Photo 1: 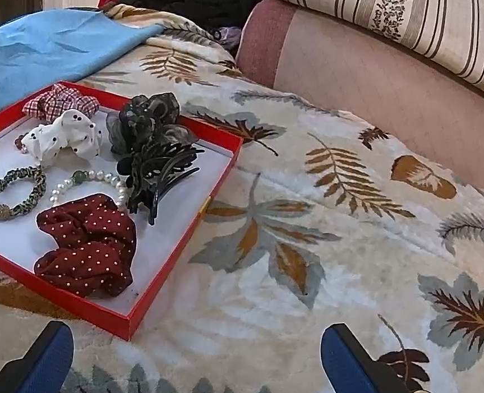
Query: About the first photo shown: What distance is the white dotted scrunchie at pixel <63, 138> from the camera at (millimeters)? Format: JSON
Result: {"estimate_mm": 280}
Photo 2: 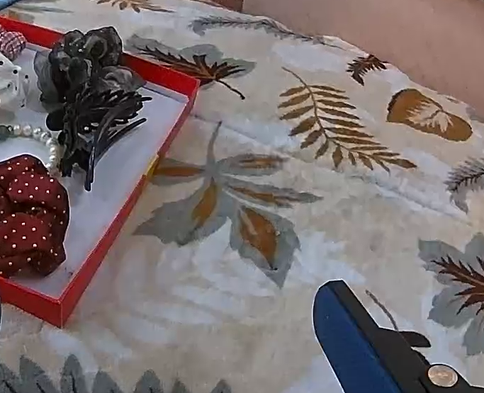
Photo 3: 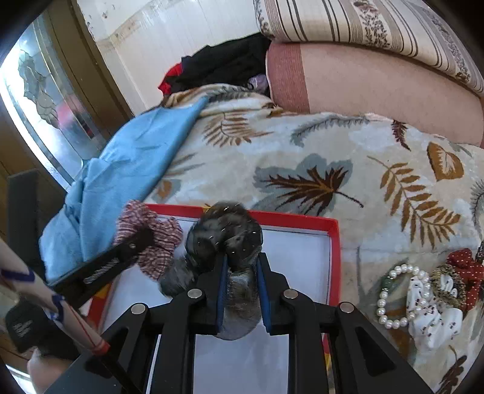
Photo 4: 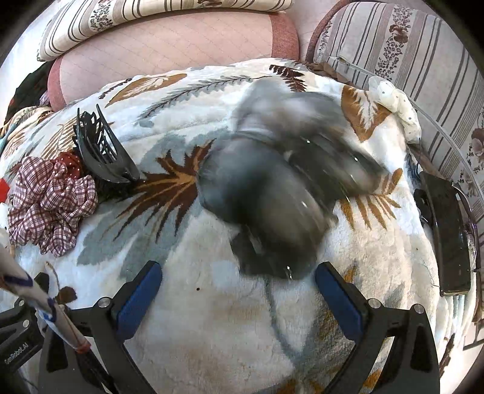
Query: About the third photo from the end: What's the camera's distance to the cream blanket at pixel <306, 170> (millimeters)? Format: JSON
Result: {"estimate_mm": 396}
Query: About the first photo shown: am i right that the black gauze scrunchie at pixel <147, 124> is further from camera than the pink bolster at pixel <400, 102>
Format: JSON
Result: {"estimate": false}
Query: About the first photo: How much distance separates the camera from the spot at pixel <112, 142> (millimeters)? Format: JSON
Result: {"estimate_mm": 332}
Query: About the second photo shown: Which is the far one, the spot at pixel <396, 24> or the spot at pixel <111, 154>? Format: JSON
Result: {"estimate": "spot at pixel <396, 24>"}
